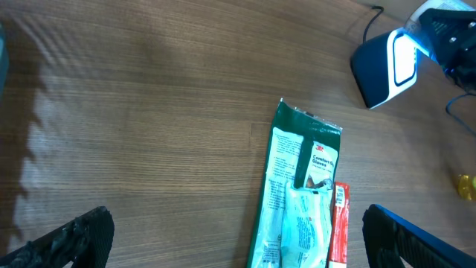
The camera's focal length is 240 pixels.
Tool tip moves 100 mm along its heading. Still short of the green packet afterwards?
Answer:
yes
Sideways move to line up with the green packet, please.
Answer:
right by 102 mm
